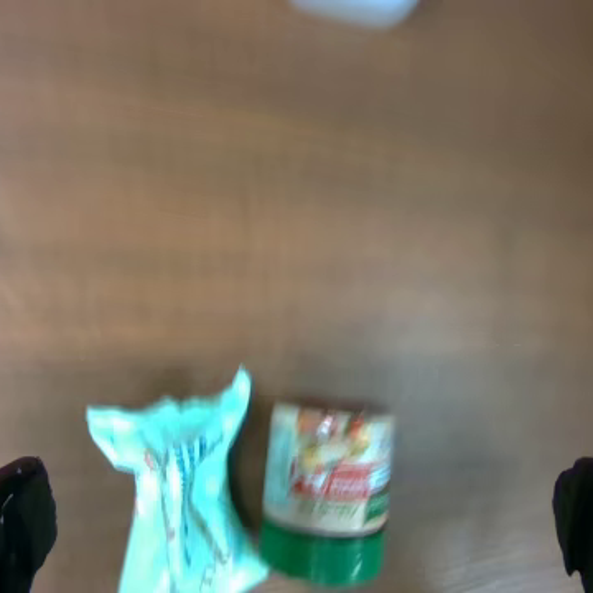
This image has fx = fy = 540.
Distance from the claw tips to the green-lidded jar @ (x=328, y=476) is estimated at 0.19 m.
